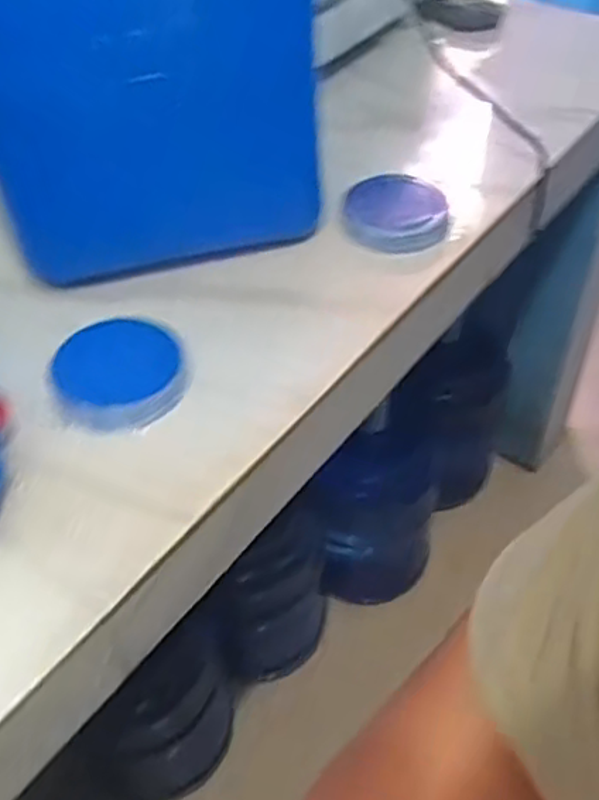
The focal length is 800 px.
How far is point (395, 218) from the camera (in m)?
0.847
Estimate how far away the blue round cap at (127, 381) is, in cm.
71.8
